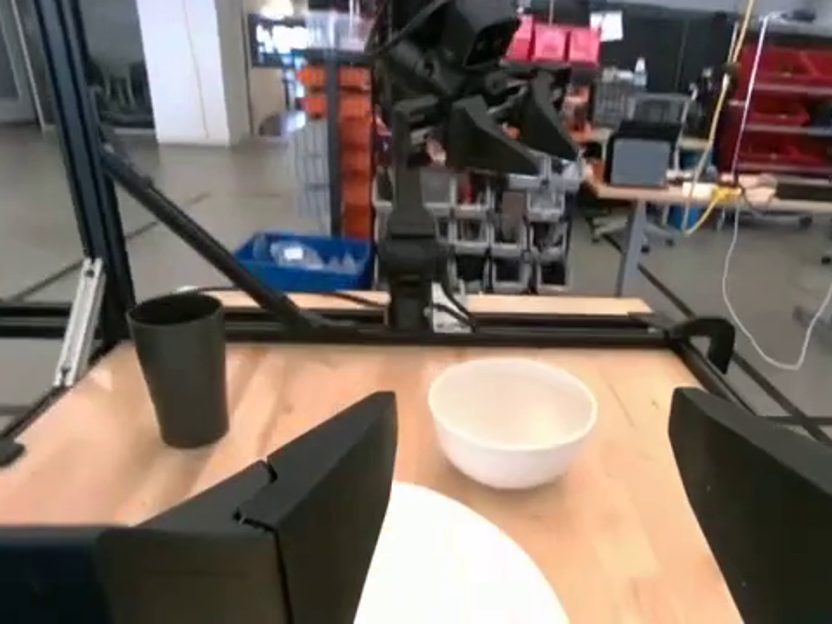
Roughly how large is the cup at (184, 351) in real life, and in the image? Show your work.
Actual size ≈ 14.4 cm
Edge pixels: (170, 293), (208, 445)
Apparent size = sqrt((208 - 170)^2 + (445 - 293)^2) = 157 px
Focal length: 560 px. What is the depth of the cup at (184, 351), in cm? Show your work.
Distance = focal length * actual size / apparent size = 560 * 14.4 / 157 = 51.4 cm
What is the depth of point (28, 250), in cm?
310.5
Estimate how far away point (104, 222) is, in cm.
63.8
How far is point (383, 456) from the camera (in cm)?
9.4
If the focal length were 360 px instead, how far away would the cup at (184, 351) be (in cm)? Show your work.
Distance = focal length * actual size / apparent size = 360 * 14.4 / 157 = 33.0 cm
